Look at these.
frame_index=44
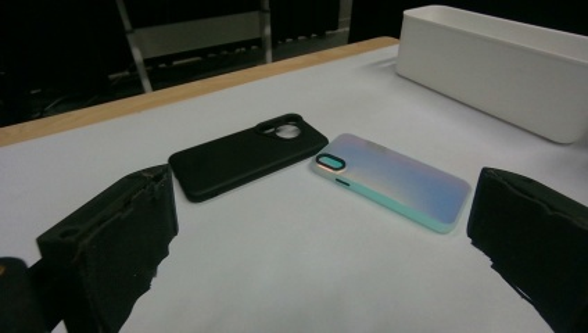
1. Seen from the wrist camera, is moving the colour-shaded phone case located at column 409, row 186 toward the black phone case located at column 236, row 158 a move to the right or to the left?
left
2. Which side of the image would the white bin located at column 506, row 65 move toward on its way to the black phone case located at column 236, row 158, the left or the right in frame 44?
left
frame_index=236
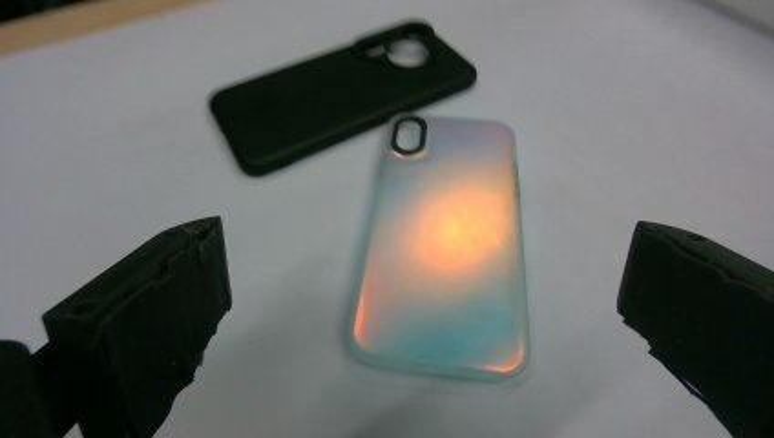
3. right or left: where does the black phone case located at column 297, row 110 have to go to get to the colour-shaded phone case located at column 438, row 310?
right
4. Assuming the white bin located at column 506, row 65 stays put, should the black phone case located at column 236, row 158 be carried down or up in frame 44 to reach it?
up
